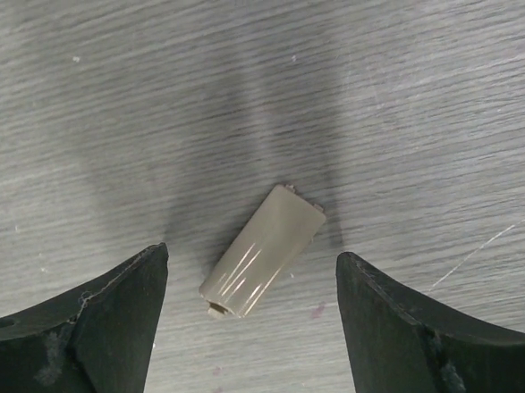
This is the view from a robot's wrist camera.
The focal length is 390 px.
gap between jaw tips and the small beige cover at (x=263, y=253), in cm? roughly 0.8cm
